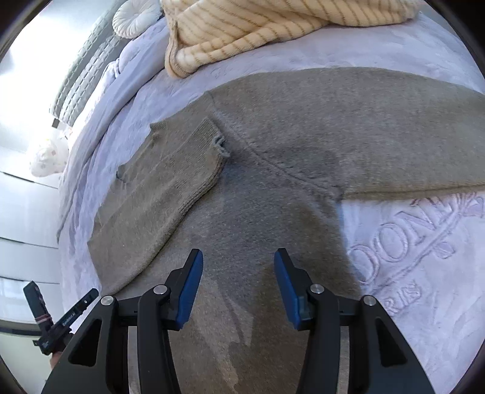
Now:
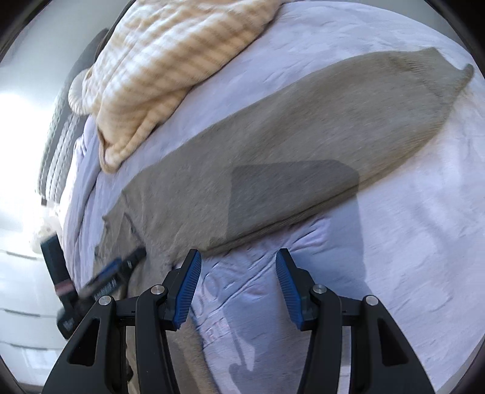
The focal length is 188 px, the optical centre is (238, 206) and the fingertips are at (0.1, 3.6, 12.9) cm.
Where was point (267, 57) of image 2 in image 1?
[420, 46]
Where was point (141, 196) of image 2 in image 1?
[256, 100]
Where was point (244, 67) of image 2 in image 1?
[400, 40]
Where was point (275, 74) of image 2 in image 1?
[432, 65]
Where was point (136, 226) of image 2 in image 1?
[235, 136]
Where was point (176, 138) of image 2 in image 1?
[316, 59]
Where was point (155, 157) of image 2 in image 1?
[280, 66]
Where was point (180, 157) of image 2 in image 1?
[339, 77]
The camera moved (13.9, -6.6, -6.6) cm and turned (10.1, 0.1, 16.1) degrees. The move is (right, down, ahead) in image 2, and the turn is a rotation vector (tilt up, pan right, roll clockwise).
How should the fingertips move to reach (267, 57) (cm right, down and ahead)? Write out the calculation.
Same point in image 1: (420, 46)
Lens distortion: too large to triangulate
Depth ≈ 18.1 cm
Right of the camera ≈ 3.7 cm
Down from the camera ≈ -19.1 cm
From the fingertips = (right, down, depth) - fingertips = (3.7, -19.1, 18.1) - (0.1, 3.6, 12.9) = (3.6, -22.7, 5.2) cm
Would closing now pinch that exact spot? no
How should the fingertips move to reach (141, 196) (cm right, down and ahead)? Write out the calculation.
Same point in image 1: (256, 100)
Lens distortion: too large to triangulate
Depth ≈ 26.1 cm
Right of the camera ≈ -14.9 cm
Down from the camera ≈ -1.5 cm
From the fingertips = (right, down, depth) - fingertips = (-14.9, -1.5, 26.1) - (0.1, 3.6, 12.9) = (-15.0, -5.1, 13.2) cm
Would closing now pinch that exact spot? no
